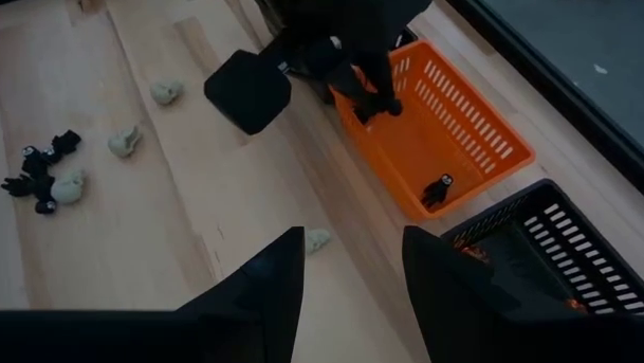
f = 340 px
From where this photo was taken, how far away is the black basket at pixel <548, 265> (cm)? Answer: Roughly 29.3 cm.
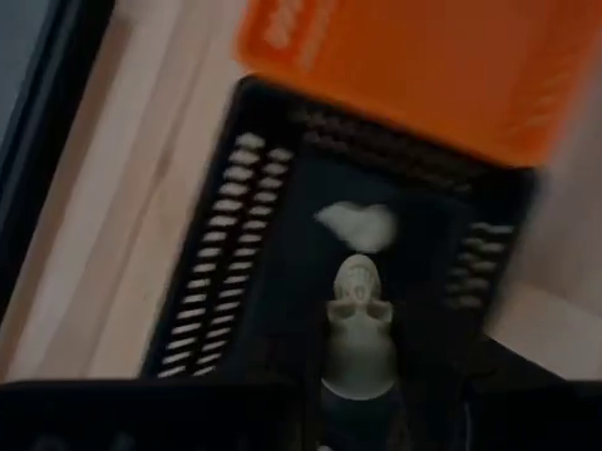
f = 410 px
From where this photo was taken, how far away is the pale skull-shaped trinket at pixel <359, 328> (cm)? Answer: Roughly 10.2 cm.
